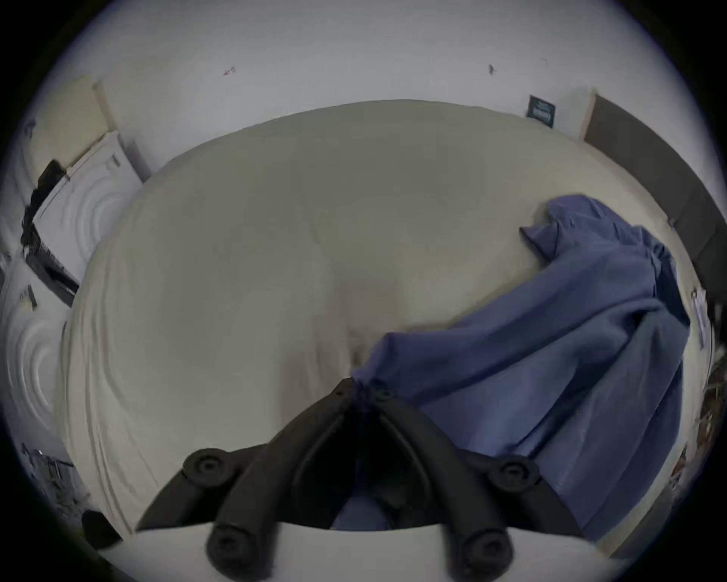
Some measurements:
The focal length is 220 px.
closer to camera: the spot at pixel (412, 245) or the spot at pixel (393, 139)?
the spot at pixel (412, 245)

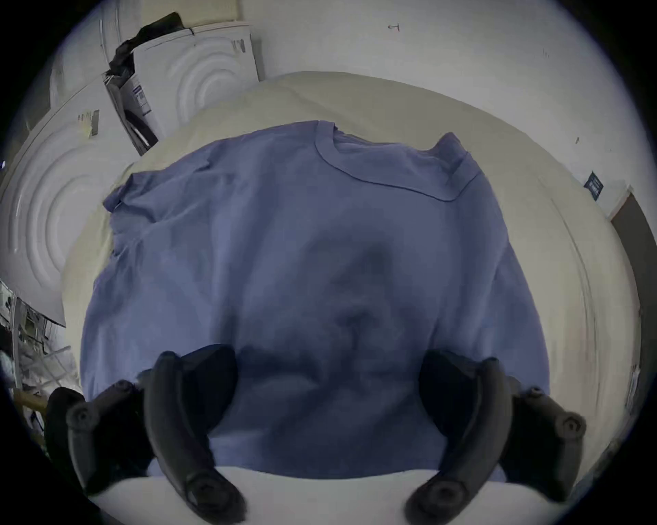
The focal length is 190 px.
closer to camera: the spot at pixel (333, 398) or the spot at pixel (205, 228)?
the spot at pixel (333, 398)

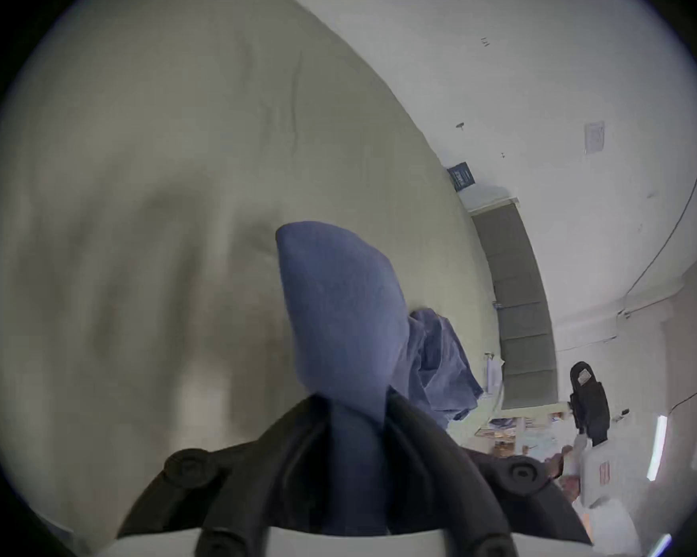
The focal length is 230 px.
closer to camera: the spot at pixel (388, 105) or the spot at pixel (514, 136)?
the spot at pixel (388, 105)

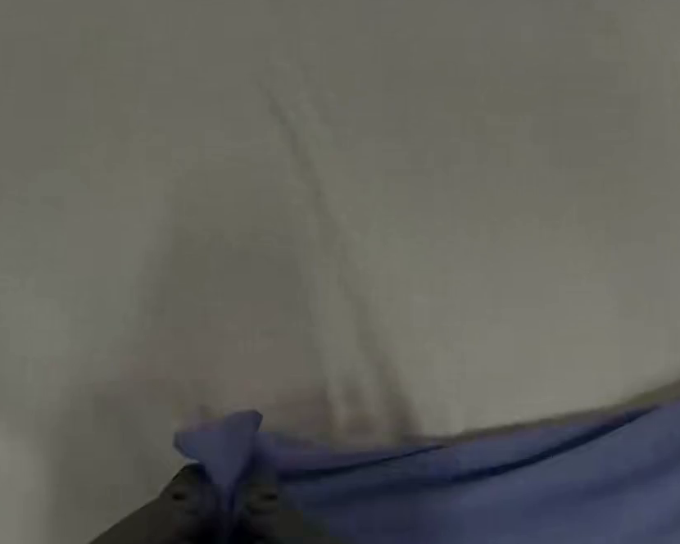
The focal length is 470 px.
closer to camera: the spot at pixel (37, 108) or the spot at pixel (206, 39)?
the spot at pixel (37, 108)

